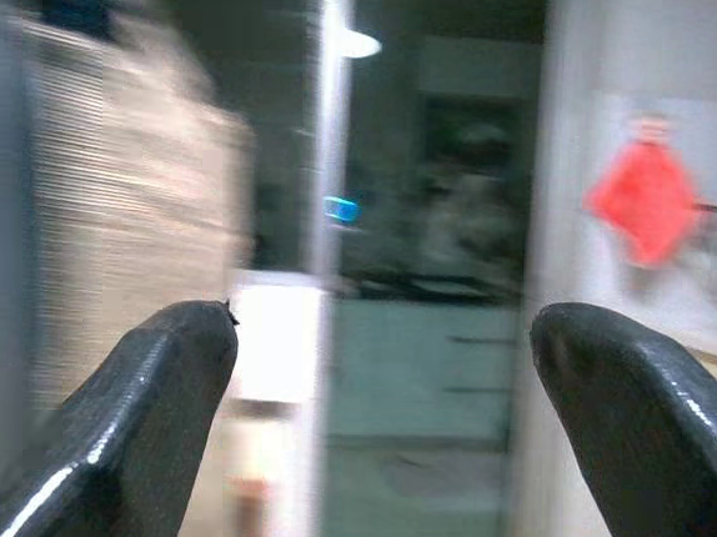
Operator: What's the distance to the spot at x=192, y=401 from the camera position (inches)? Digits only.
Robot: 3
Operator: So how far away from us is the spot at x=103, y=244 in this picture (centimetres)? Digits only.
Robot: 21
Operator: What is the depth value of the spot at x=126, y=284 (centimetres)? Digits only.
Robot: 24
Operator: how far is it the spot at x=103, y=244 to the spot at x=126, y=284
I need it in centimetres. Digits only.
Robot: 3
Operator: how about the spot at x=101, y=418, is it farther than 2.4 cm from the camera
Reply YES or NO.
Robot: YES
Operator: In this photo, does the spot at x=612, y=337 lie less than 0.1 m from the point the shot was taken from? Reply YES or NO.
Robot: YES
